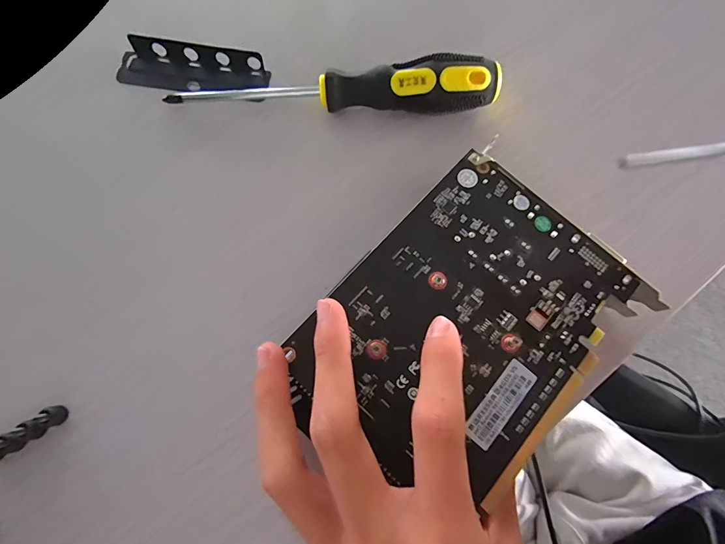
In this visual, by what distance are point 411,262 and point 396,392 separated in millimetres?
59

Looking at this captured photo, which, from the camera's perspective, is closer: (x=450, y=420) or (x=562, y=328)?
(x=450, y=420)

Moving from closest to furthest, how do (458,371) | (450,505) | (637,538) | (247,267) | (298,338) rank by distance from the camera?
(450,505)
(458,371)
(298,338)
(247,267)
(637,538)

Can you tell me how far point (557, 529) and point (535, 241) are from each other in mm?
256

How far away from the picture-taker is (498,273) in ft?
0.584

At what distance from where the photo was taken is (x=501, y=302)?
17.4 centimetres

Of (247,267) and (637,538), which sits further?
(637,538)

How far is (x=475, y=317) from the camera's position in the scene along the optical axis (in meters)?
0.171

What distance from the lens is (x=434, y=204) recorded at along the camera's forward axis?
0.186 metres

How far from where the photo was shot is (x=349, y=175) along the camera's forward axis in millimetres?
237

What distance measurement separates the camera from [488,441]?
0.158 m

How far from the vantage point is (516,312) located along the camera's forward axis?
173mm

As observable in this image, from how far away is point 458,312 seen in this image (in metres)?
0.172

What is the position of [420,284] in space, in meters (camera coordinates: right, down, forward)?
(0.027, 0.006, 0.175)

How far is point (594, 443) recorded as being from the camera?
0.344 m

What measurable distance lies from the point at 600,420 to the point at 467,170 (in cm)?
36.1

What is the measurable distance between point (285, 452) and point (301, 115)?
0.632ft

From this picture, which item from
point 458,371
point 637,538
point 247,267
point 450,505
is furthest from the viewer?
point 637,538

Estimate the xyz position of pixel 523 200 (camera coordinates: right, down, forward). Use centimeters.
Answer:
(8.1, -3.6, 18.9)

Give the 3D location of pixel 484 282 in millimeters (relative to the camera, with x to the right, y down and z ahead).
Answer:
(58, 5, 177)

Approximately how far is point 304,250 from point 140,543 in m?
0.174

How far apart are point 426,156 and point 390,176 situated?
0.027m

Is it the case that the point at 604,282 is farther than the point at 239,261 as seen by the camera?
No
